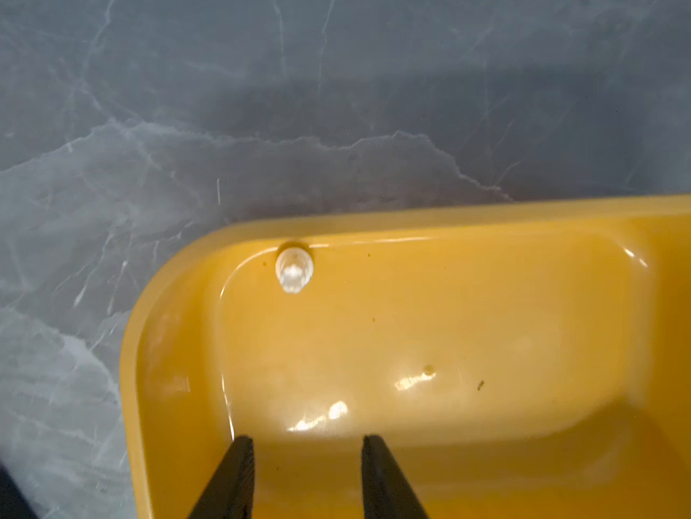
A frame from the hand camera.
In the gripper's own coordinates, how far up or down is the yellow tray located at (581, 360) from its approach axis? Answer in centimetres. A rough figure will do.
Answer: 4 centimetres down
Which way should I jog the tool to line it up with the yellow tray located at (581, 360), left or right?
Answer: Right
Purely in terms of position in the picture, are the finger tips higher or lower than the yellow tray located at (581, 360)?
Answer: Lower
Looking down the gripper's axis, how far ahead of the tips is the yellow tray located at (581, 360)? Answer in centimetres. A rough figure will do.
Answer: 8 centimetres
